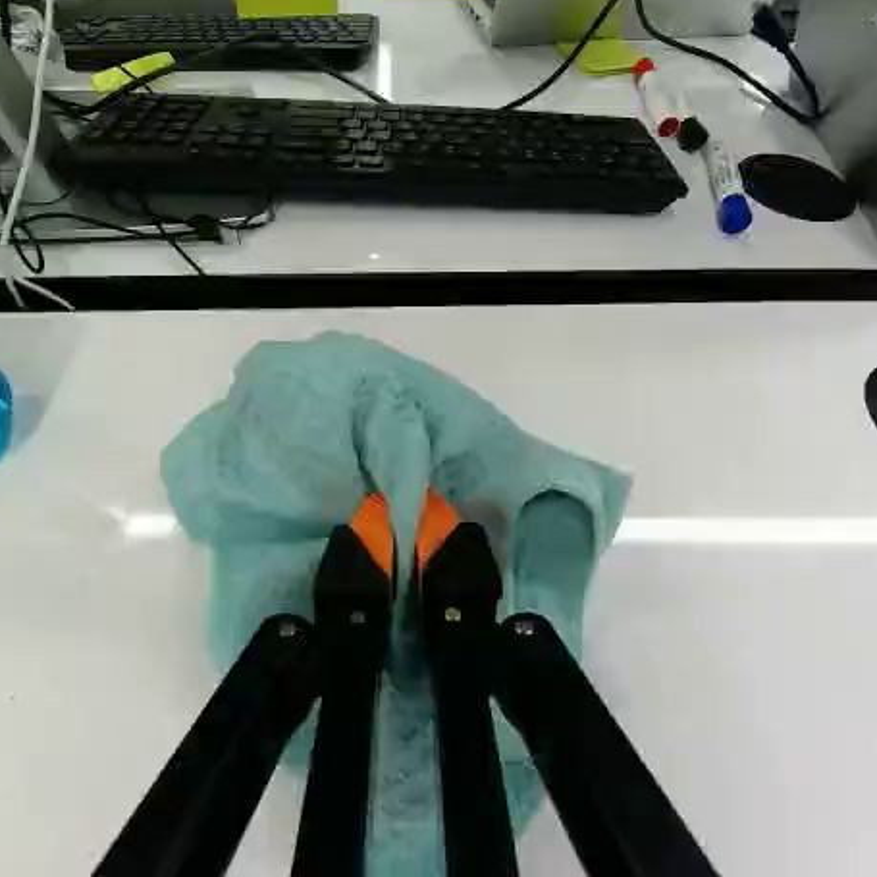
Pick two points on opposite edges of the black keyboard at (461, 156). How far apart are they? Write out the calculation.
Actual span ~ 42.2 cm
Opposite edges: (80, 138), (671, 166)
Span in pixels = sqrt((671 - 80)**2 + (166 - 138)**2) = 592 px
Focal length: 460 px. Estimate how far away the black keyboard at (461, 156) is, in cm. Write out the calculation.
Distance from the camera = focal length * actual span / span in pixels = 460 * 42.2 / 592 = 32.8 cm
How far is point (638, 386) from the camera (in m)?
0.26
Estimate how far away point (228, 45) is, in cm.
43.6
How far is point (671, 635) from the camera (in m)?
0.19
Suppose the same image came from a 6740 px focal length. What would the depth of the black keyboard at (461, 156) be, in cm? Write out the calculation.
Distance from the camera = focal length * actual span / span in pixels = 6740 * 42.2 / 592 = 480.5 cm
